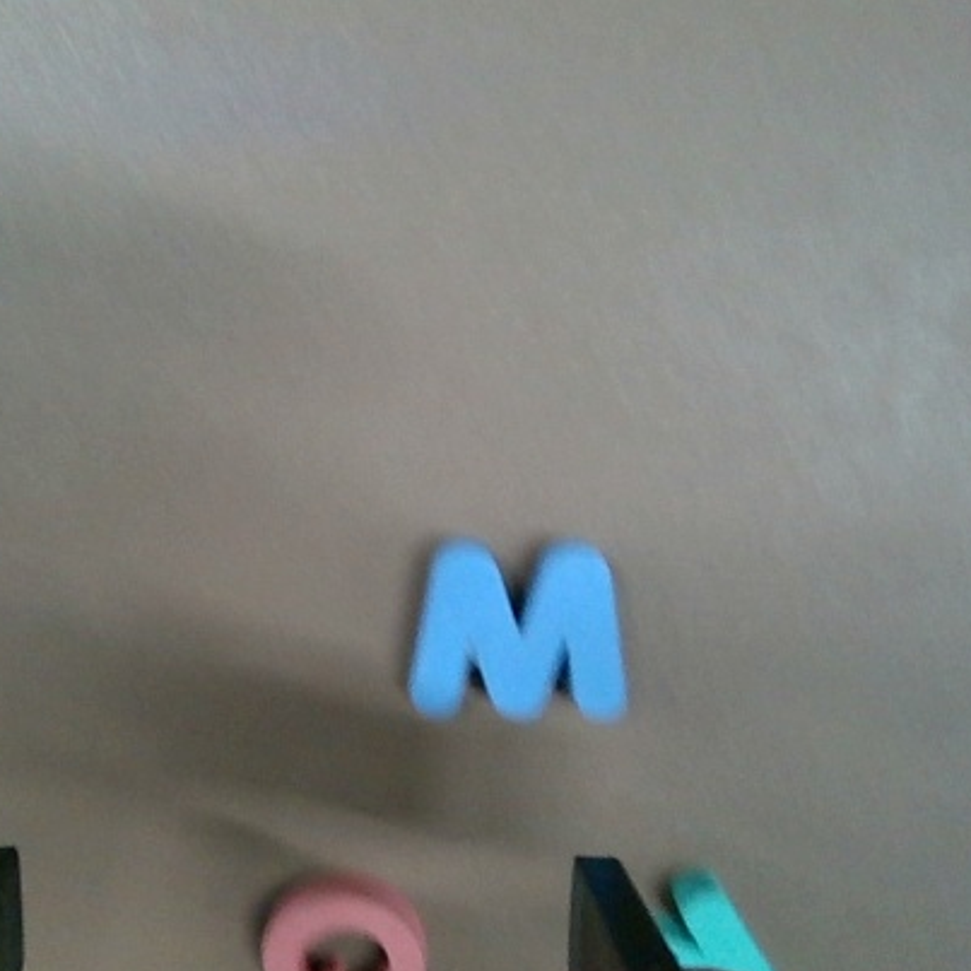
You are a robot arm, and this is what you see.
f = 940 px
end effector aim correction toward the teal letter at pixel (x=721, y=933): 8 cm to the right / 1 cm down
